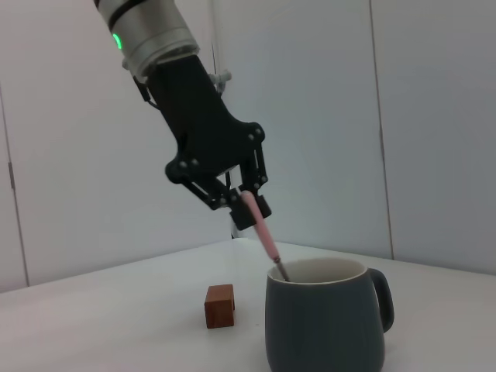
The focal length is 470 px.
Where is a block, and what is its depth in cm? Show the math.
Position in the image: (219, 301)
Edges: (204, 307), (234, 305)
Size in pixels = √((234 − 204)² + (307 − 305)²) = 30 px
Actual size ≈ 3.2 cm
Depth = focal length × actual size ÷ size in pixels = 470 × 3.2 ÷ 30 = 50.1 cm
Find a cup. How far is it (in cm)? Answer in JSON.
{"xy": [329, 317], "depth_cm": 31.7}
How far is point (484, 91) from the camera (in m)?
0.567
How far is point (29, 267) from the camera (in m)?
0.792
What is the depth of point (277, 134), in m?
0.879
